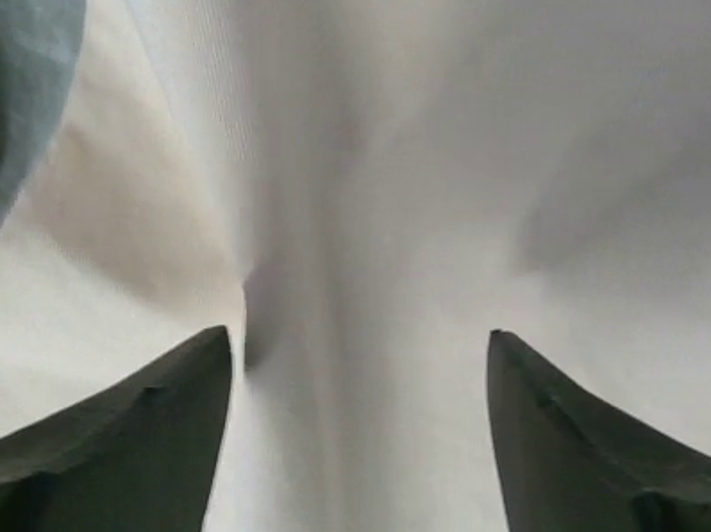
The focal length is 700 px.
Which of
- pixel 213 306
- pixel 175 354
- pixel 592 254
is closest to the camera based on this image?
pixel 175 354

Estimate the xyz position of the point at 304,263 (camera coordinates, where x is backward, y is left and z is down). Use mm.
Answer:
(-178, 13, -1)

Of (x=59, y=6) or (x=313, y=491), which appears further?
(x=313, y=491)

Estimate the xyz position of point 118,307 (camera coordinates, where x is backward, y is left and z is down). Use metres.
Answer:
(-0.192, 0.064, 0.011)

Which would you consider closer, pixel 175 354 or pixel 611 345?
pixel 175 354

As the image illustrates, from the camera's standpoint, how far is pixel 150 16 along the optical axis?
0.16 meters

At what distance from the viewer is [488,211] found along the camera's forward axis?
162 millimetres

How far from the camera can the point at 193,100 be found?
0.17 metres

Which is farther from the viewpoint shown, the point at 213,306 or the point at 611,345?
the point at 213,306

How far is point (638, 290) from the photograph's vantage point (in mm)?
159

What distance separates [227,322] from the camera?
0.19m

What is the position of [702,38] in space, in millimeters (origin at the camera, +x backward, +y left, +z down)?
(-134, -68, -45)

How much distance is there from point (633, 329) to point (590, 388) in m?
0.02

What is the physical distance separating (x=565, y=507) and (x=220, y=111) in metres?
0.12

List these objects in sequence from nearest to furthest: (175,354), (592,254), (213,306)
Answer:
(175,354), (592,254), (213,306)

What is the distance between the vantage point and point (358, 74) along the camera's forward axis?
0.16 metres

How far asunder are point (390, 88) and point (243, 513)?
0.13 m

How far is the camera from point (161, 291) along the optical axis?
189 millimetres

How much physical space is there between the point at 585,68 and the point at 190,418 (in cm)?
10.3

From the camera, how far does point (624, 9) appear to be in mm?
136

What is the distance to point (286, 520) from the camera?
20.9cm

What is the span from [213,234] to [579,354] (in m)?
0.10

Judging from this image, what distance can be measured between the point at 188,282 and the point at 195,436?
73 millimetres
